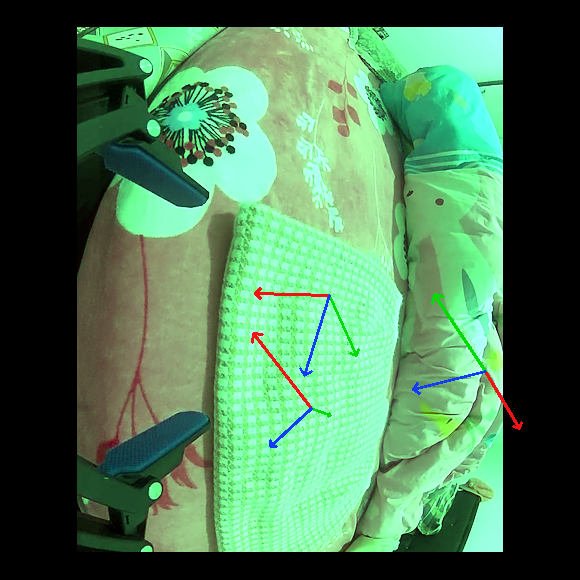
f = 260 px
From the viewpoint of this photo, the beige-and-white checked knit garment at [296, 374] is 0.248 m away.
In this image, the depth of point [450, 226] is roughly 0.463 m.
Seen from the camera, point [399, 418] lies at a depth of 0.490 m.
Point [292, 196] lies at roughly 0.296 m from the camera.
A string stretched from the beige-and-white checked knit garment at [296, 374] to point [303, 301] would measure 0.074 m.
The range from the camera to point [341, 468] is 0.287 m.
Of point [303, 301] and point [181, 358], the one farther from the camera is point [303, 301].
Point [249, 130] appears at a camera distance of 0.251 m.
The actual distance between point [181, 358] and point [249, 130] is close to 0.252 m.
